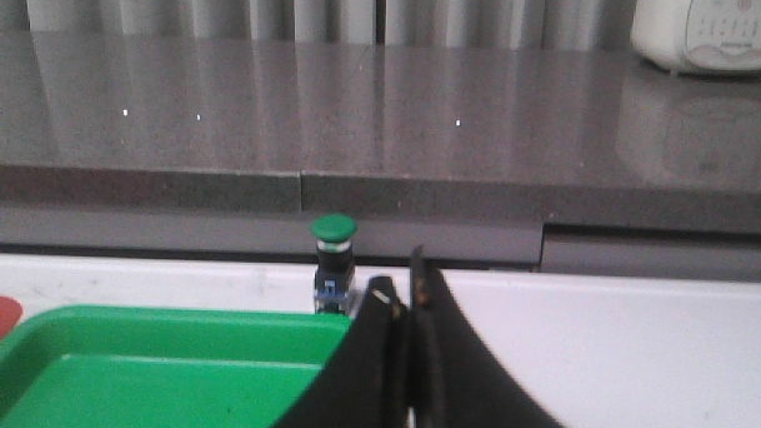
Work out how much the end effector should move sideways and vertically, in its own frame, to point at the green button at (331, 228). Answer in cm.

6 left, then 17 down

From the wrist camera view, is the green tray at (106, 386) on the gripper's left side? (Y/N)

Y

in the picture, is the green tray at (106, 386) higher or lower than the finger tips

lower

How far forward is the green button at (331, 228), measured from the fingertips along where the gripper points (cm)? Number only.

35

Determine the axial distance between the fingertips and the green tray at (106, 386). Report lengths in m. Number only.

0.25

